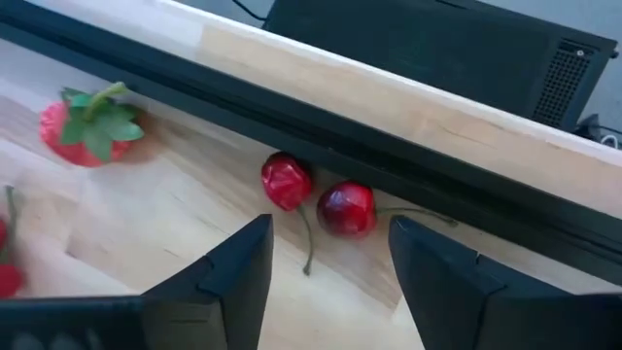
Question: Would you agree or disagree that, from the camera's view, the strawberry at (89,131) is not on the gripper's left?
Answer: Disagree.

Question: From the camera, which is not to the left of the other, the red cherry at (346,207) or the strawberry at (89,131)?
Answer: The red cherry.

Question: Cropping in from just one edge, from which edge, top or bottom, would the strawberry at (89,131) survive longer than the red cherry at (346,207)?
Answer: Bottom.

